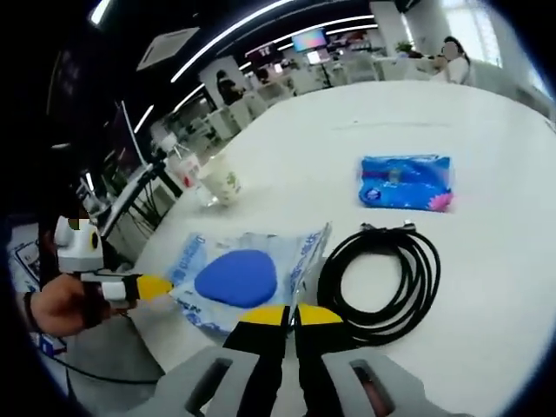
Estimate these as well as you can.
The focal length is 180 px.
Operator: Does the paper cup measure more than 0.09 m in width?
Robot: no
Operator: Taking the paper cup as the fixed target, in which direction, right or left, must the blue plastic packet travel within the frame?
Robot: left
Operator: In this wrist-camera image, is the paper cup farther from the camera than the blue plastic packet or closer to it?
Robot: farther
